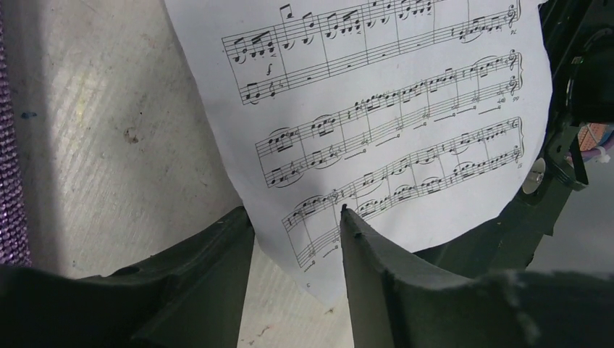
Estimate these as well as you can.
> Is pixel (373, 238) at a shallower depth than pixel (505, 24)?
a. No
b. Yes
b.
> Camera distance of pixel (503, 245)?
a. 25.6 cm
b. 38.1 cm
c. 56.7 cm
a.
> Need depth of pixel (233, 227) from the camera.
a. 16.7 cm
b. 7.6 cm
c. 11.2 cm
c.
